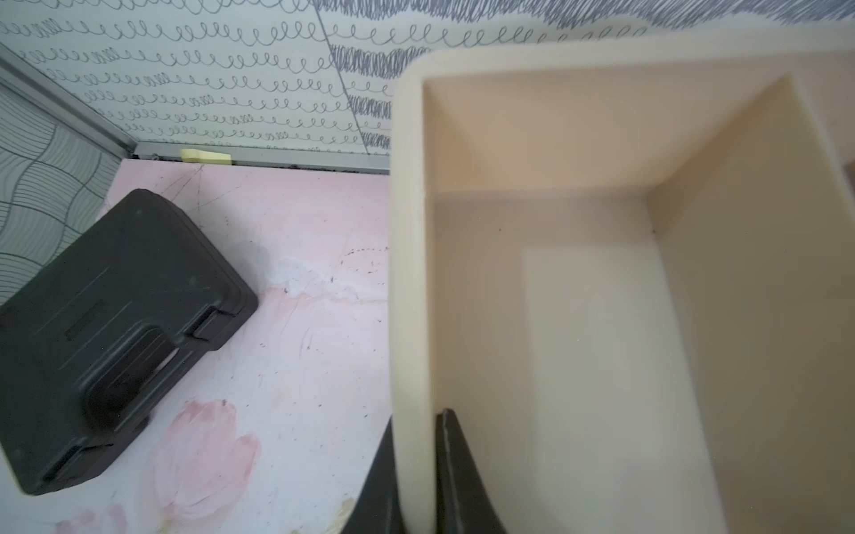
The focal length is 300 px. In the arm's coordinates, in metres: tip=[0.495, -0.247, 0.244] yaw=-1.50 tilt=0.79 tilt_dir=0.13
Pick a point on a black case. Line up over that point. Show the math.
Black case: at (140, 299)
Going straight down, the gripper lands at: (422, 430)
Error right in the image ≈ -0.293 m
Error up in the image ≈ 0.078 m
Image right, in the arm's axes = (cos(yaw), sin(yaw)) = (cos(-1.50), sin(-1.50)) = (0.071, -0.997)
Image up, in the arm's axes = (-sin(yaw), cos(yaw)) = (0.997, 0.071)
Move = error right * image right + error up * image up = -0.293 * (0.071, -0.997) + 0.078 * (0.997, 0.071) = (0.057, 0.298) m
Target = tip + move = (0.495, -0.247) + (0.057, 0.298) = (0.552, 0.051) m
Distance to move = sqrt(0.057^2 + 0.298^2) = 0.303 m
Lined up before the move (within 0.02 m)? 0.303 >= 0.02, so no
